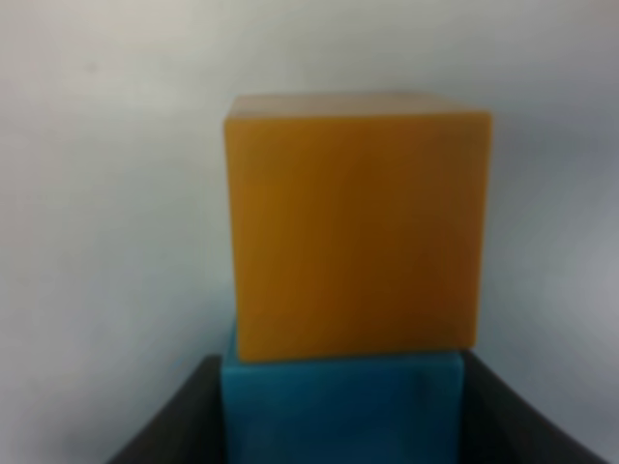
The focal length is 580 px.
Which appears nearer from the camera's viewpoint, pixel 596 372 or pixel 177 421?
pixel 177 421

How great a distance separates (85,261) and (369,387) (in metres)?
0.070

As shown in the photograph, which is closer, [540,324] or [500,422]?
[500,422]

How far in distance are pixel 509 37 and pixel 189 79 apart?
70 mm

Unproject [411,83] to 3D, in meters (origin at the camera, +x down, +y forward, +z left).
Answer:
(-0.034, 0.130, -0.023)

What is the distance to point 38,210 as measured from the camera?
0.418 ft

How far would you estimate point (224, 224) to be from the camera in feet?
0.436

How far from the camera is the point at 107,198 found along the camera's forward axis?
0.419 feet

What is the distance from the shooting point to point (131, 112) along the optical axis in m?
0.123

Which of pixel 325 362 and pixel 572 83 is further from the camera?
pixel 572 83

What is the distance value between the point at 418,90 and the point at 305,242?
5.3cm

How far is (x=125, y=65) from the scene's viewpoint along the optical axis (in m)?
0.121

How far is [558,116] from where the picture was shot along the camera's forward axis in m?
0.136

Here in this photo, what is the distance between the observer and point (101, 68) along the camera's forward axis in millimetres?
121

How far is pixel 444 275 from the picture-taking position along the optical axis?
4.04 inches

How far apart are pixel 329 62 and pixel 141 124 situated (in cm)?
4.2

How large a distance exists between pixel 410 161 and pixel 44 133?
77 millimetres

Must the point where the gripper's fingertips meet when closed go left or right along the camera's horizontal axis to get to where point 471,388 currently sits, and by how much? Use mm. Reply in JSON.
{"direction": "right", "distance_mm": 25}

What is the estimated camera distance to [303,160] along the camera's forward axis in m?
0.093

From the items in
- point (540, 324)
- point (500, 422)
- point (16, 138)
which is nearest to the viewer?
point (500, 422)

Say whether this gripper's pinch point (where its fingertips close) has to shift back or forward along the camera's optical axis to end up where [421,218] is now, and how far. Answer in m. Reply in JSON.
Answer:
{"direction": "back", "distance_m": 0.021}

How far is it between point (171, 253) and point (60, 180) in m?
0.028

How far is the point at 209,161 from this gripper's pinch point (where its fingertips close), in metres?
0.054

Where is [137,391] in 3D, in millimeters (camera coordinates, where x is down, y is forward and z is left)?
(27, 100, 29)

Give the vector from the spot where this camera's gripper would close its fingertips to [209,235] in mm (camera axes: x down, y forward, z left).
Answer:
(-31, 13, 27)

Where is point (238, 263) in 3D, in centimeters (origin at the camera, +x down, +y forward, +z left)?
(0.5, 9.8, 1.2)

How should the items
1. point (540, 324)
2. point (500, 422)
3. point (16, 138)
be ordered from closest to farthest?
point (500, 422), point (16, 138), point (540, 324)
